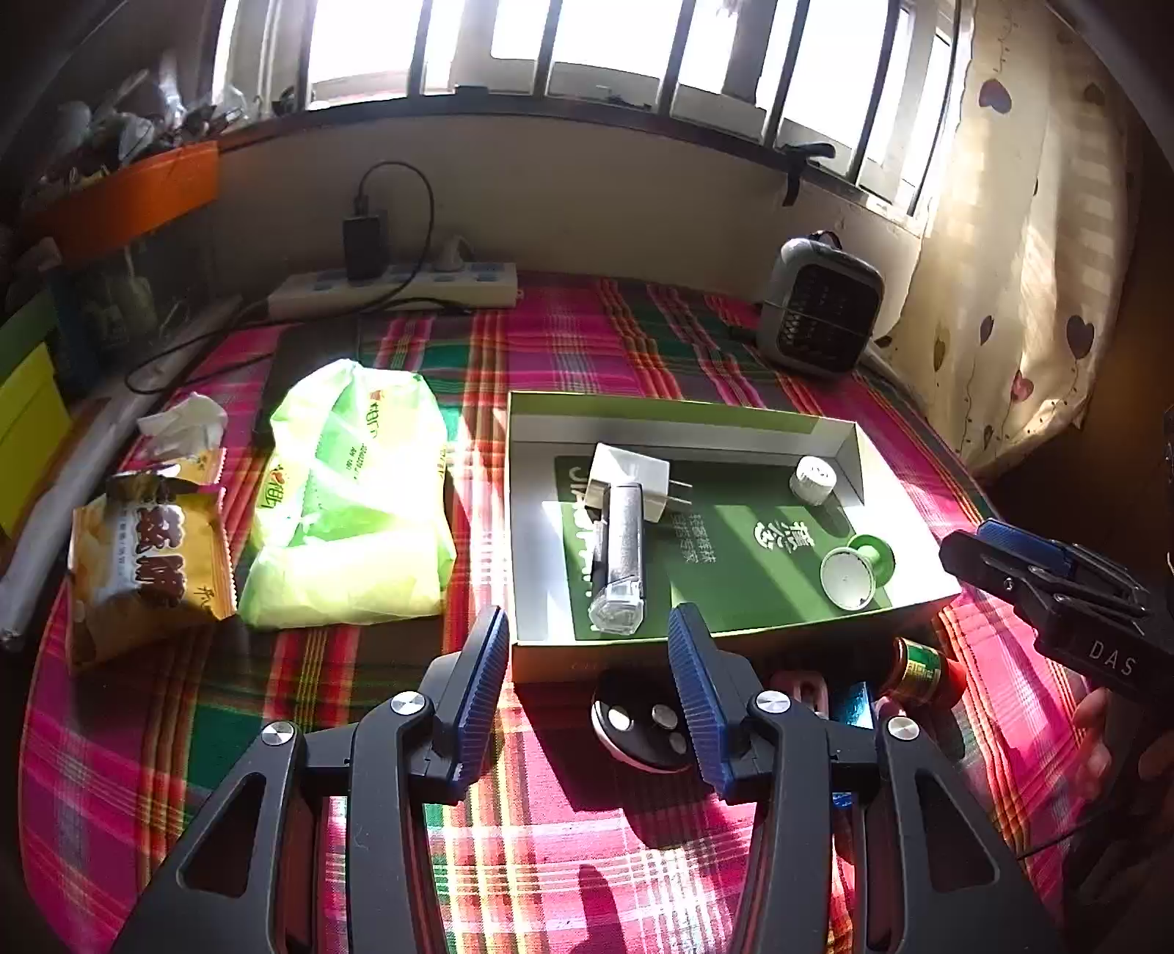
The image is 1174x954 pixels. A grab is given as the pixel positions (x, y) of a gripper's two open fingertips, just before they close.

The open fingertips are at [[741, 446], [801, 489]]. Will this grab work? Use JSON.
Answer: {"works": false, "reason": "finger_hits_object"}

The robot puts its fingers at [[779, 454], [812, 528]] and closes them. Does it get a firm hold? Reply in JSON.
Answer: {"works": false, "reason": "blocked"}

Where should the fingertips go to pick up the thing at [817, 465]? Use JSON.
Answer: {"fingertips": [[777, 470], [838, 512]]}

